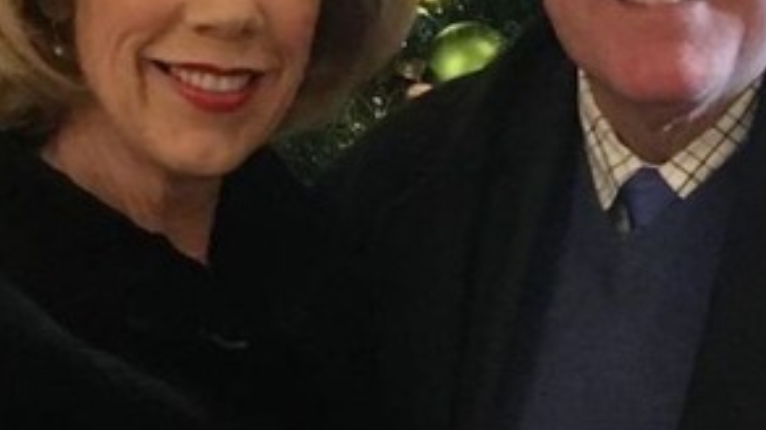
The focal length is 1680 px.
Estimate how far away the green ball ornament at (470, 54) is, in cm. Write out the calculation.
Edge pixels: (427, 66), (504, 38)
True size ≈ 8.1 cm
Apparent size = sqrt((504 - 427)^2 + (66 - 38)^2) = 82 px
Distance = focal length * true size / apparent size = 1680 * 8.1 / 82 = 166.0 cm
